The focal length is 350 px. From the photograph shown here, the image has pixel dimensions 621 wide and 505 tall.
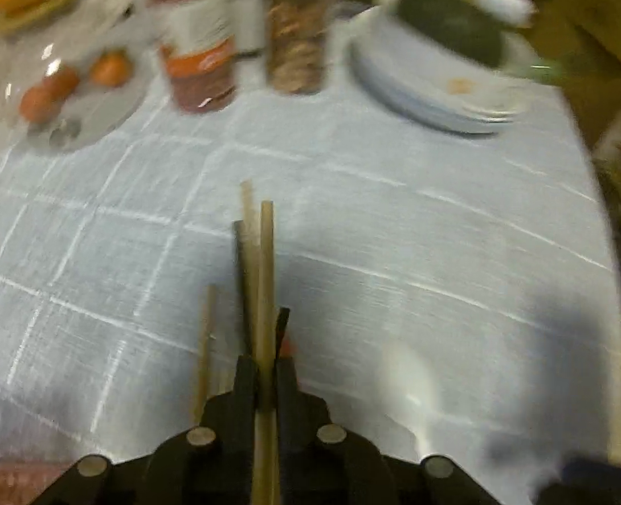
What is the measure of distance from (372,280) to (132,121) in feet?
0.751

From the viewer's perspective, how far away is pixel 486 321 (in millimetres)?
198

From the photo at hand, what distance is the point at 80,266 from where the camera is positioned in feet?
0.619

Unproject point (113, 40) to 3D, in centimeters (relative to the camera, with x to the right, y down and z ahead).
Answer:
(-22.4, -26.3, 31.5)

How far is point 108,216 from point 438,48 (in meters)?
0.260

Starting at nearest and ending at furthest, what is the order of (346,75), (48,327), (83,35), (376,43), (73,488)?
(73,488), (48,327), (83,35), (376,43), (346,75)

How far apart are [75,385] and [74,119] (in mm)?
241

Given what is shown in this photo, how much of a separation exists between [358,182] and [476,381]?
14.9 centimetres

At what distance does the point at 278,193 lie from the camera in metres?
0.226

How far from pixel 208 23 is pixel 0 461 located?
1.047ft

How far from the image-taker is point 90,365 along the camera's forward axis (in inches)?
6.35

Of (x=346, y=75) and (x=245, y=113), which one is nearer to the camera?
(x=245, y=113)

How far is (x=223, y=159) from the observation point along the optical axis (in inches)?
9.28

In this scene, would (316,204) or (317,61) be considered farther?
(317,61)

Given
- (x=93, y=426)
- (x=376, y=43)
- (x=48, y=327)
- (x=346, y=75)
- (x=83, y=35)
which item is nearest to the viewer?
(x=93, y=426)

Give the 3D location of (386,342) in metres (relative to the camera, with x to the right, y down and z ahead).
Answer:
(0.043, 0.049, 0.187)

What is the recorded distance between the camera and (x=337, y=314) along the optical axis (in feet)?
0.628

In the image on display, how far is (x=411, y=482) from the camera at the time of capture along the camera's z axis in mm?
63

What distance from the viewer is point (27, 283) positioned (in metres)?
0.178

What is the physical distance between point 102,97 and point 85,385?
0.264m

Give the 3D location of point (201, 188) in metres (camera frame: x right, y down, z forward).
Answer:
(-0.071, -0.044, 0.223)

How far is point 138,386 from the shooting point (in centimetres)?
16.0

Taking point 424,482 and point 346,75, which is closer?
point 424,482
